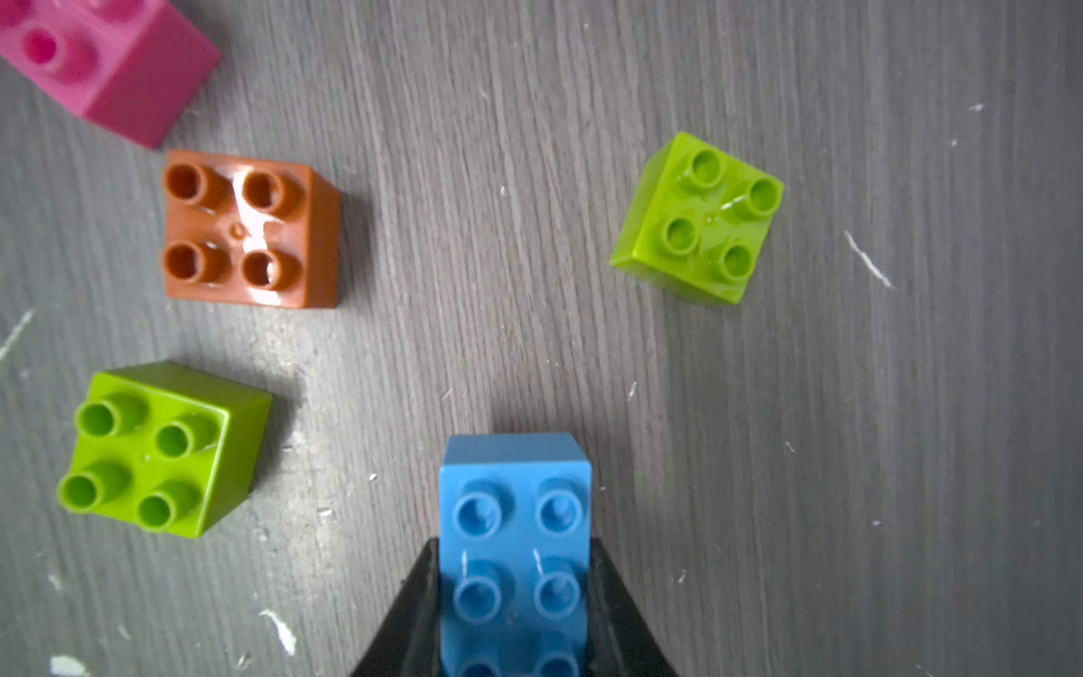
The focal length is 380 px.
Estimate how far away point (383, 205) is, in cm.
10.8
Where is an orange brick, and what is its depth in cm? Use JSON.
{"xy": [250, 250], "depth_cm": 8.3}
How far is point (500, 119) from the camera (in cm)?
10.8
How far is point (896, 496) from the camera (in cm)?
12.6
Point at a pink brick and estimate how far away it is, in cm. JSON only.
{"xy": [118, 57], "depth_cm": 8.3}
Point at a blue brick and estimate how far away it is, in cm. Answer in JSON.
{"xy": [513, 480], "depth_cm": 7.4}
